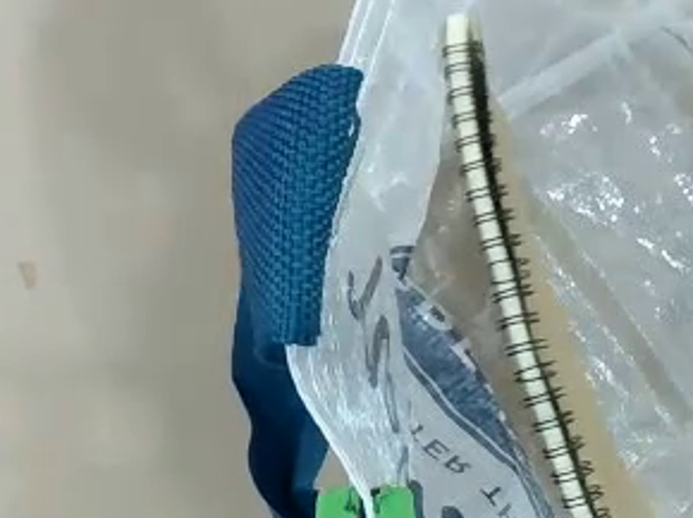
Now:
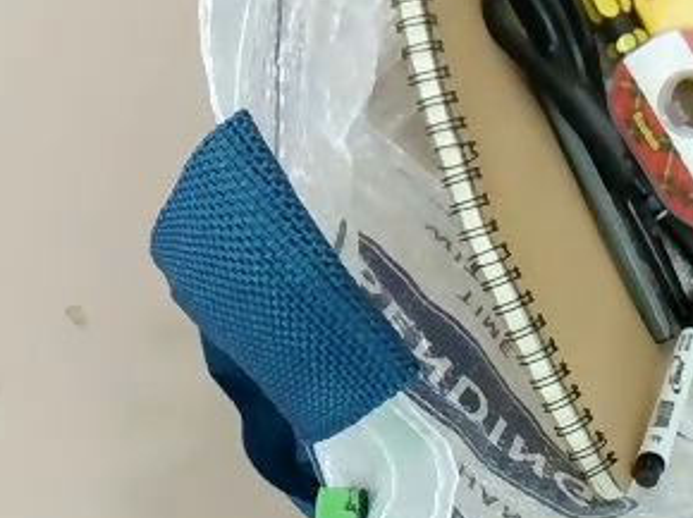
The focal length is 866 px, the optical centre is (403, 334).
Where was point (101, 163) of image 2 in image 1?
[107, 137]
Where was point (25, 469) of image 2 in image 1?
out of view
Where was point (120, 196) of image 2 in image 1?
[113, 176]
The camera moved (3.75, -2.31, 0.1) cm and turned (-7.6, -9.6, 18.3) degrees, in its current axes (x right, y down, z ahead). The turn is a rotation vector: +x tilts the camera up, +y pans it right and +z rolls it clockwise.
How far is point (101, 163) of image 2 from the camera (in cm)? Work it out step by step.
Same point in image 1: (107, 137)
Lens distortion: too large to triangulate
Depth by eye ≈ 38.4 cm
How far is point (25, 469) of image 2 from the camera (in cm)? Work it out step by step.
Same point in image 1: out of view, so can't triangulate
Depth by eye ≈ 39.1 cm
